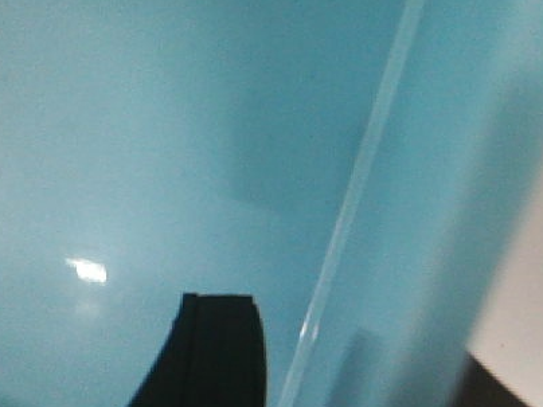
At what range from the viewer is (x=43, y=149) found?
0.183 meters

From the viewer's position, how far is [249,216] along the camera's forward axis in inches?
7.12

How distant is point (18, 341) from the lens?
0.196 m

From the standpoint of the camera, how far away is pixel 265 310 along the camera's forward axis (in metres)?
0.177

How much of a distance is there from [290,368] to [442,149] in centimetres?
7.3

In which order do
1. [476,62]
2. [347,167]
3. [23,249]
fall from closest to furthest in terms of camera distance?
1. [476,62]
2. [347,167]
3. [23,249]

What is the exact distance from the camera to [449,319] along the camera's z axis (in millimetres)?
186

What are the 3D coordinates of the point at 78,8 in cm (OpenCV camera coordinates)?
(-5.0, -5.1, 17.4)

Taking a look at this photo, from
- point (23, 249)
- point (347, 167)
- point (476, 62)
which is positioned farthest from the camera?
point (23, 249)

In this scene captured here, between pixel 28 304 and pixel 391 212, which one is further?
pixel 28 304

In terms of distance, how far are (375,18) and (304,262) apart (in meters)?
0.065

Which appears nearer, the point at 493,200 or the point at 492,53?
the point at 492,53

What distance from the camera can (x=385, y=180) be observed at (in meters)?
0.157

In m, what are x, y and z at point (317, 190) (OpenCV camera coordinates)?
(0.012, -0.003, 0.171)

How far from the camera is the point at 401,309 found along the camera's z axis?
16.2 centimetres

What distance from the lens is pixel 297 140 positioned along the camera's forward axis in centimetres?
17.2

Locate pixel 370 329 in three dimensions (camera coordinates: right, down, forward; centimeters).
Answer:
(2.3, 2.9, 15.7)

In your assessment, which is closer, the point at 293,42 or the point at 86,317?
the point at 293,42

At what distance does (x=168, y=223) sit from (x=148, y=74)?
0.041 m

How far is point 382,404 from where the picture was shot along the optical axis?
0.287 feet

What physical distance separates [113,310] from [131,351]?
0.040ft

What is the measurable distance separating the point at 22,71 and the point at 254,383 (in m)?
0.125

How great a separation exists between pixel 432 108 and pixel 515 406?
0.264 ft
